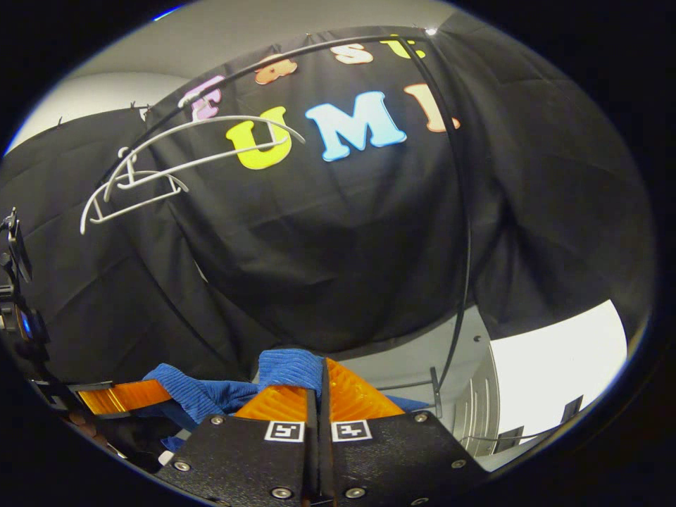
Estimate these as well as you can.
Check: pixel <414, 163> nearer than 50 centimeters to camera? no
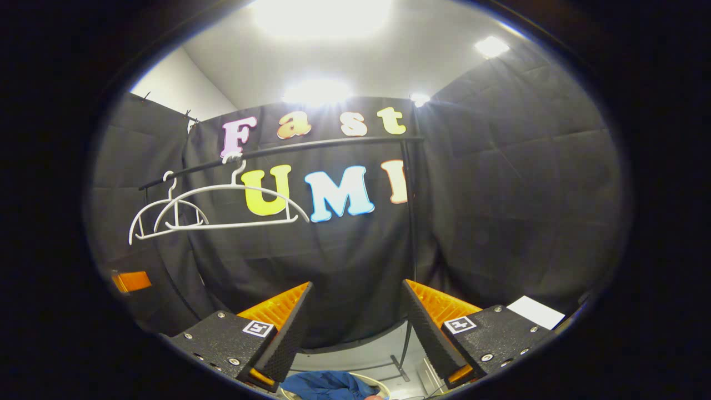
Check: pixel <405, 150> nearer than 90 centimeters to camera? yes
